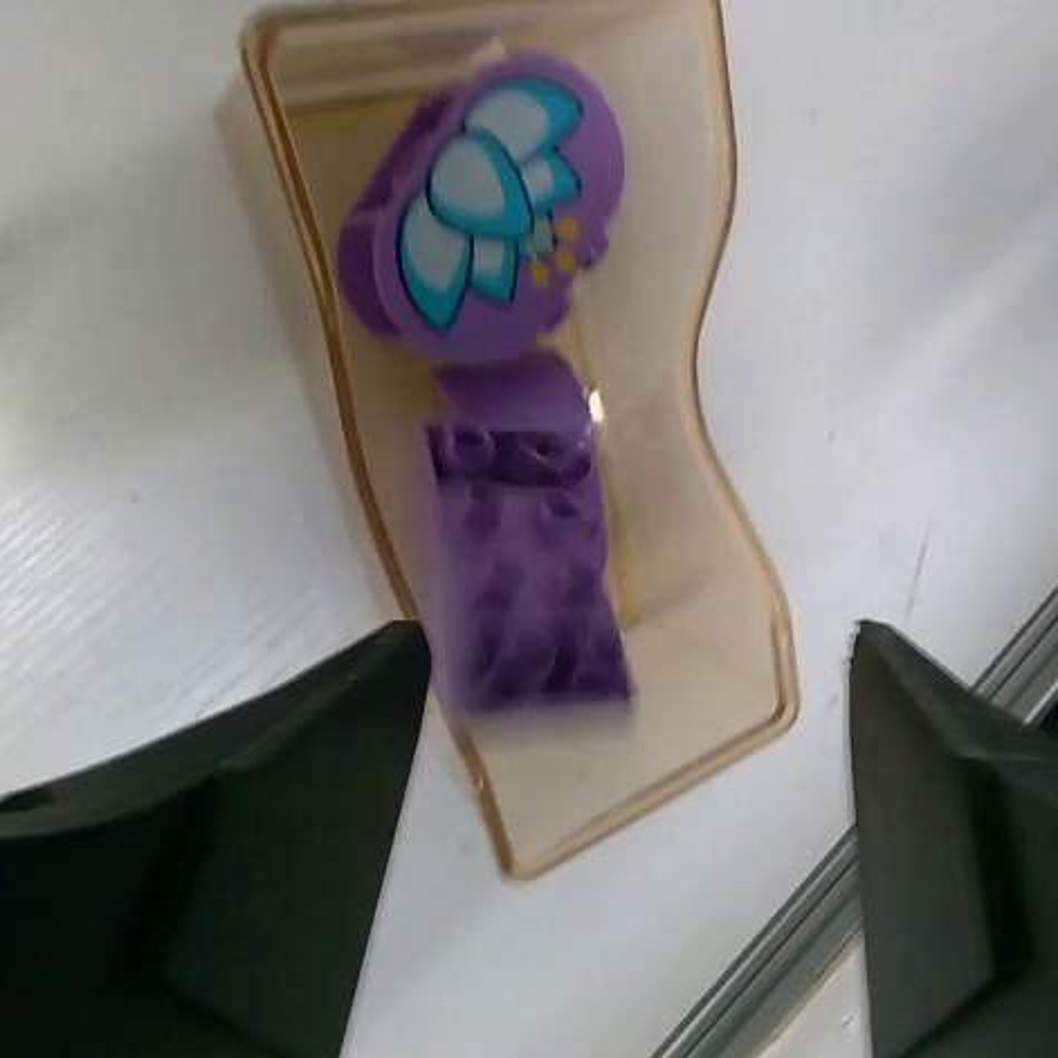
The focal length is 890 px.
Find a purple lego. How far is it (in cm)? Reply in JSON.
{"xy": [468, 236], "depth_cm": 16.9}
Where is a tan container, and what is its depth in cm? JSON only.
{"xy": [338, 77], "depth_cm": 17.9}
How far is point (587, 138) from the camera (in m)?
0.18
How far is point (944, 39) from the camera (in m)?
0.26
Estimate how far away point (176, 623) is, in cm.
19.5
